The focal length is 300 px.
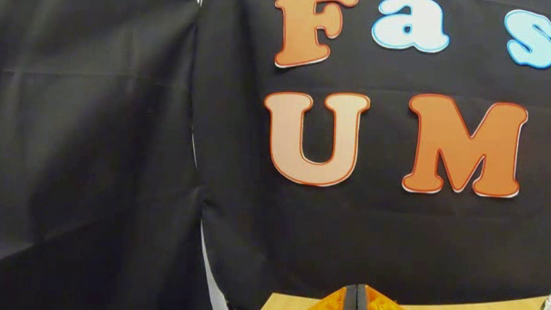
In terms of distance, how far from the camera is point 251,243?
914 mm

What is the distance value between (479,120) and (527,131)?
14.4 cm

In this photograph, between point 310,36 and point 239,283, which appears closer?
point 310,36

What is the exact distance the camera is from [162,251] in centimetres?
84.9

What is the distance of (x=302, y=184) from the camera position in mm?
768

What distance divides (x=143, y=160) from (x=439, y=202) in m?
0.816

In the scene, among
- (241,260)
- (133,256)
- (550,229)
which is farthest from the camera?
(241,260)

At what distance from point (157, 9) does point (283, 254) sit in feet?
3.038

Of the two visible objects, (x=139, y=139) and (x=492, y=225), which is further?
(x=139, y=139)

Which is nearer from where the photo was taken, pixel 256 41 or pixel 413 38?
pixel 413 38

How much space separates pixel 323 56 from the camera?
2.366 feet

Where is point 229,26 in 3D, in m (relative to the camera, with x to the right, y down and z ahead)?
(-0.169, -0.455, 0.847)

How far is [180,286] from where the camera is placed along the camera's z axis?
0.911 metres

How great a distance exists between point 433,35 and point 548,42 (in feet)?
1.182

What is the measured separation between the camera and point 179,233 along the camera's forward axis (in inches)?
36.30

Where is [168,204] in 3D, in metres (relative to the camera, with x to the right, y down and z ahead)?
(-0.354, 0.172, 0.888)

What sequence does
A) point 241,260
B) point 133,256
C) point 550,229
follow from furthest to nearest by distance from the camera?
point 241,260 > point 133,256 > point 550,229

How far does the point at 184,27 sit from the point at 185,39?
4.6 cm

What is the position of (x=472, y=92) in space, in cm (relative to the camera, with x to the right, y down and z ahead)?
(47.4, -18.7, 58.7)

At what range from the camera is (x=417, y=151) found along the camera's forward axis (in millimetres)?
645

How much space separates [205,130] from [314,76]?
38.8cm

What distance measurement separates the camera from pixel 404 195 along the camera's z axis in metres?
0.662

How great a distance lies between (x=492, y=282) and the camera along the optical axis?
56.0 cm
